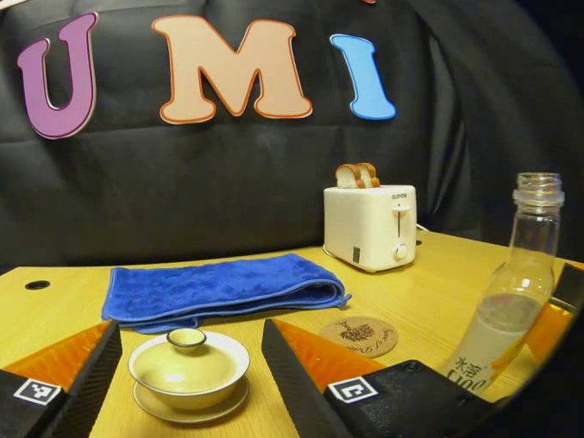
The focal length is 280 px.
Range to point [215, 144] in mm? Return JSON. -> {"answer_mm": 573}
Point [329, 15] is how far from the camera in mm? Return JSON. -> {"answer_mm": 636}
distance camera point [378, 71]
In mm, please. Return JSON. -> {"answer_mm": 699}
